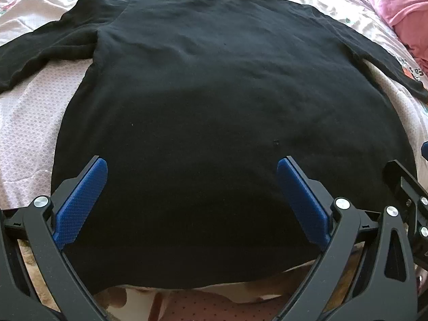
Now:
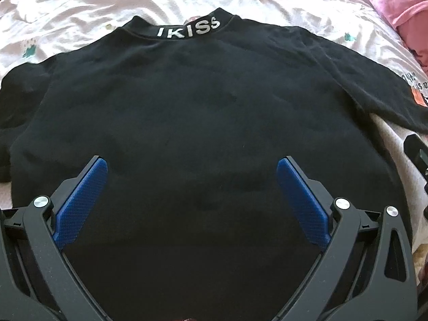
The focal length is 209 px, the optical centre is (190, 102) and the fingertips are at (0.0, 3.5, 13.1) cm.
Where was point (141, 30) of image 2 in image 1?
out of view
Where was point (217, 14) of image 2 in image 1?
out of view
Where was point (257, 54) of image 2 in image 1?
[281, 15]
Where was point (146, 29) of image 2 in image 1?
out of view
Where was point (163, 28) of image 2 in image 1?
out of view
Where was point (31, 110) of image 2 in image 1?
[112, 16]
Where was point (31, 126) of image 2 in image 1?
[113, 23]
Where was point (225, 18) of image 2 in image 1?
out of view
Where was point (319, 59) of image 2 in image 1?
[325, 24]
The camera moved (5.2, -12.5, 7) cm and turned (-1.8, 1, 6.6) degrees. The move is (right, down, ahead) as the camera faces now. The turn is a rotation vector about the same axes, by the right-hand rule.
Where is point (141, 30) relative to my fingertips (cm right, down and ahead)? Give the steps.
Match in image 1: out of view, so can't triangulate
Depth by eye ~ 26.9 cm
Right of the camera ~ -6.7 cm
Down from the camera ~ -9.8 cm
Offset = (right, down, depth) - fingertips = (-6.7, -9.8, 26.9) - (0.0, 3.5, 13.1) = (-6.7, -13.3, 13.8) cm
Would closing now pinch that exact spot? no
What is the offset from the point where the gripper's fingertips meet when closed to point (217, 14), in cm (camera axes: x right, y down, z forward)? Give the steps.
Match in image 1: out of view, so can't triangulate
Depth by eye ~ 29.3 cm
Right of the camera ~ 4.0 cm
Down from the camera ~ -13.2 cm
Offset = (right, down, depth) - fingertips = (4.0, -13.2, 29.3) - (0.0, 3.5, 13.1) = (4.0, -16.7, 16.2) cm
Would closing now pinch that exact spot? no
